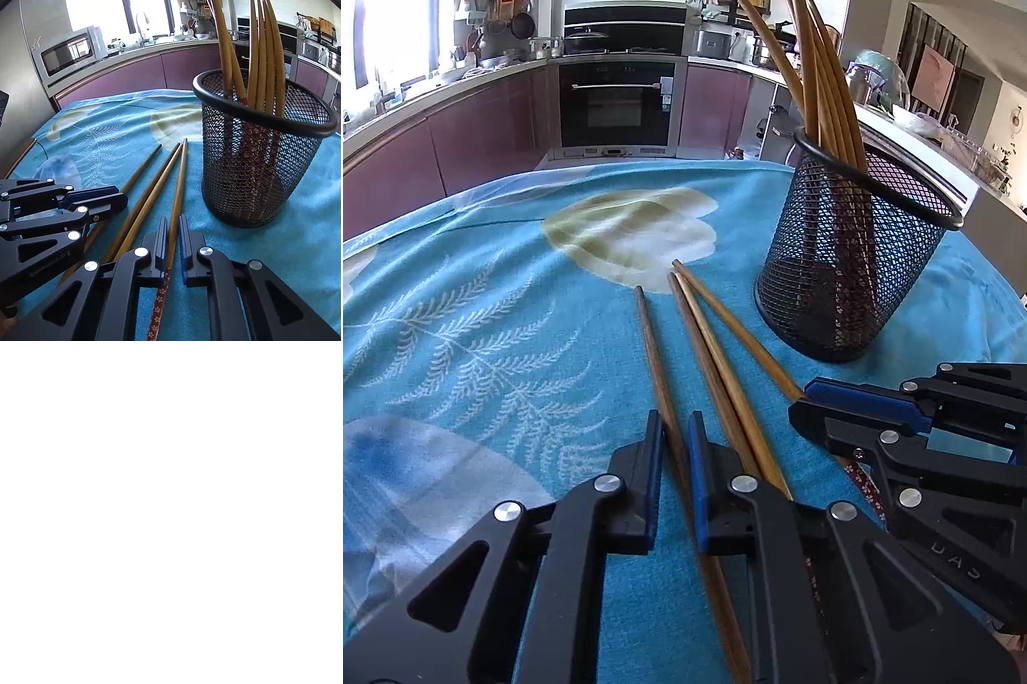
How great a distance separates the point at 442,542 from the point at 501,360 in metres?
0.090

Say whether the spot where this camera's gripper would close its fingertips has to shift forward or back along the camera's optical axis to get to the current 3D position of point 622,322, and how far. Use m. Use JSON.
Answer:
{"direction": "forward", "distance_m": 0.031}

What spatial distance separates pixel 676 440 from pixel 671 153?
240.2 cm

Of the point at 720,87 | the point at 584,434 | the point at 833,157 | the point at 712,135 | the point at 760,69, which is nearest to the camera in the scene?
the point at 833,157

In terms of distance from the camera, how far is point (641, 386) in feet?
0.463

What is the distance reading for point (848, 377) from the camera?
0.516 feet

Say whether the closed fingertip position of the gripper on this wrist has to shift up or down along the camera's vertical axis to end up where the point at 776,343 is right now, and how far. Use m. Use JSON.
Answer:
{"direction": "up", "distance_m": 0.033}

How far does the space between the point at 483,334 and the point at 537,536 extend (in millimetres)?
118

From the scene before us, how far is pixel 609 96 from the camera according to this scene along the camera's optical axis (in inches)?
65.16

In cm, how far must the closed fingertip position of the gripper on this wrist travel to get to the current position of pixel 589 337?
5.9

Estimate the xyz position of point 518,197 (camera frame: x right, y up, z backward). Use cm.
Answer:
(-13.5, 11.7, -21.9)

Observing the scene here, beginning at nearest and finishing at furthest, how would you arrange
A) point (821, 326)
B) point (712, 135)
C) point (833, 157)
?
1. point (833, 157)
2. point (821, 326)
3. point (712, 135)

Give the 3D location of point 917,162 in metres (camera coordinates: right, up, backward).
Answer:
(0.530, 0.400, -0.502)

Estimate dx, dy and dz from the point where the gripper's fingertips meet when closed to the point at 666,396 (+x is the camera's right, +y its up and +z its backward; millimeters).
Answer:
(-3, 11, -7)

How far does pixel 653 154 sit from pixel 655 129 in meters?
0.209

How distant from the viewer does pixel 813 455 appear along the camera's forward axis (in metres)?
0.129

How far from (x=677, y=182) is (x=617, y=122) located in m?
2.132

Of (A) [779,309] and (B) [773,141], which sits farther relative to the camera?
(B) [773,141]

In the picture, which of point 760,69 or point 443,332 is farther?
point 760,69

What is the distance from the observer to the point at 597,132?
1868 millimetres

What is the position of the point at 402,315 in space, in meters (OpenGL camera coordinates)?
(-0.169, 0.016, -0.139)

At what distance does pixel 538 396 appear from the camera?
0.427 feet

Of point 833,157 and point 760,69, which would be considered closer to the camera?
point 833,157

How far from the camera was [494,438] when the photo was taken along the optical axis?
0.114 metres

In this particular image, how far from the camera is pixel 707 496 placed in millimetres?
78

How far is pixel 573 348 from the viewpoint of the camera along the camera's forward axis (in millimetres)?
148

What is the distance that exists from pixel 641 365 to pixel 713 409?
0.126 feet
